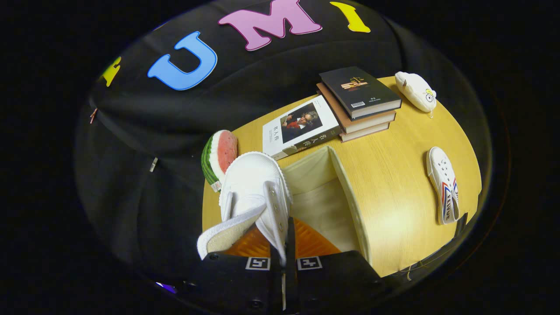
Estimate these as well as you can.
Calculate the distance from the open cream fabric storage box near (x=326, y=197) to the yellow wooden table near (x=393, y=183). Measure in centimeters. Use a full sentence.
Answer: The direct distance between the open cream fabric storage box near (x=326, y=197) and the yellow wooden table near (x=393, y=183) works out to 19.0 centimetres.
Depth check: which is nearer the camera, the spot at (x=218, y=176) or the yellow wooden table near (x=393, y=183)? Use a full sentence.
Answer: The nearer to the camera, of the spot at (x=218, y=176) and the yellow wooden table near (x=393, y=183), is the yellow wooden table near (x=393, y=183).
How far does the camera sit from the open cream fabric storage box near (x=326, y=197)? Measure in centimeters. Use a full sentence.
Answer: Measured from the camera, the open cream fabric storage box near (x=326, y=197) is 34.9 centimetres away.
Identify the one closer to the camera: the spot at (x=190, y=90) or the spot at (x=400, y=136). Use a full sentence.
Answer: Of the spot at (x=190, y=90) and the spot at (x=400, y=136), the lower depth value goes to the spot at (x=400, y=136).
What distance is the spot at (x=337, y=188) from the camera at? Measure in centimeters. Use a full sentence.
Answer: The z-distance from the camera to the spot at (x=337, y=188) is 34.5 centimetres.
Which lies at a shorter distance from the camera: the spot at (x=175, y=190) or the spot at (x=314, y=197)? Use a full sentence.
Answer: In the comparison between the spot at (x=175, y=190) and the spot at (x=314, y=197), the closer to the camera is the spot at (x=314, y=197).
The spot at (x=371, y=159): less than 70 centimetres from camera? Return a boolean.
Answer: True
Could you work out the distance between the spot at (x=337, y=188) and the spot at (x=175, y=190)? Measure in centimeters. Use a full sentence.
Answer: Measured in 3D, the distance from the spot at (x=337, y=188) to the spot at (x=175, y=190) is 97.2 centimetres.
